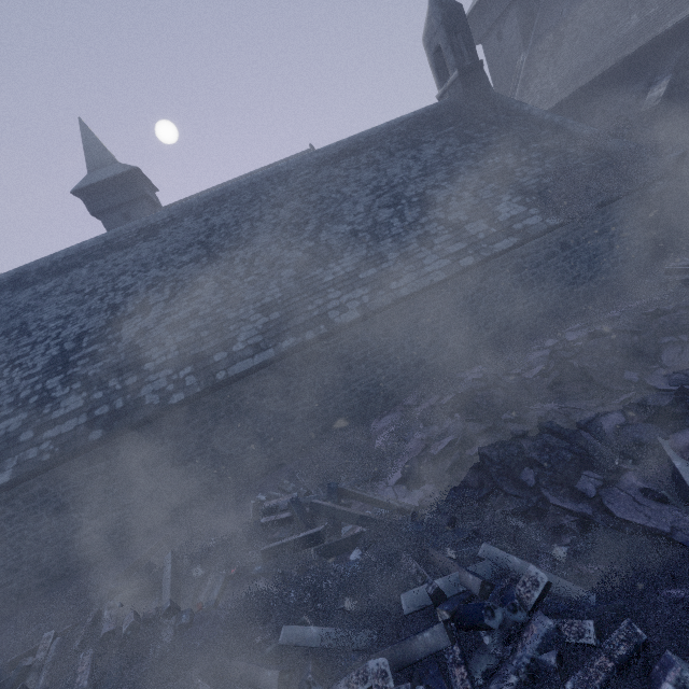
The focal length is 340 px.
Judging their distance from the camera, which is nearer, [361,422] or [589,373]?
[589,373]

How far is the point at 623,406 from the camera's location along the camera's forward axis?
5320 millimetres

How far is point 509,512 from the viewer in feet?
15.0

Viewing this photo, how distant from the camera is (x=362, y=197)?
12.2 meters

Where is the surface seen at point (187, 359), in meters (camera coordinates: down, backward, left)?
(0.39, -9.20, 4.18)

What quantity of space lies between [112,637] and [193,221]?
40.7 feet

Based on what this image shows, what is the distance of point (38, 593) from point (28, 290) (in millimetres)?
9854

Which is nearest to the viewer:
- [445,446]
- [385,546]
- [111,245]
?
[385,546]

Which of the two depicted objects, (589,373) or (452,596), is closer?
(452,596)

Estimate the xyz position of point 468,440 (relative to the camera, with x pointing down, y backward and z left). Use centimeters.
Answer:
(168, -600, -217)

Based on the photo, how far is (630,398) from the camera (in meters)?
5.67

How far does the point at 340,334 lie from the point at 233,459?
4.36 metres

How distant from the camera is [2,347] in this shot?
10.8m

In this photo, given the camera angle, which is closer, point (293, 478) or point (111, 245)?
point (293, 478)

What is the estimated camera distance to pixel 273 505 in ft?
23.5

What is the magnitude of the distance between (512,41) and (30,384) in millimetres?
28945

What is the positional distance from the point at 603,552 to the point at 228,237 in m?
12.4

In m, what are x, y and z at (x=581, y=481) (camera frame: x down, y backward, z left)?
(1.73, -4.35, -3.00)

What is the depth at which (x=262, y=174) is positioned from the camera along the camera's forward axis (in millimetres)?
14258

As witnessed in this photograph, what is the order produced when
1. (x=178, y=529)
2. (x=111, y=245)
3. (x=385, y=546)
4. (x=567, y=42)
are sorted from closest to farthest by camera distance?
(x=385, y=546)
(x=178, y=529)
(x=111, y=245)
(x=567, y=42)

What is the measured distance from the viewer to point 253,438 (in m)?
9.14

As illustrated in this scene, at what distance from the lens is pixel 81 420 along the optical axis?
8586mm

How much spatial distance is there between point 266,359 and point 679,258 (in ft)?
40.4
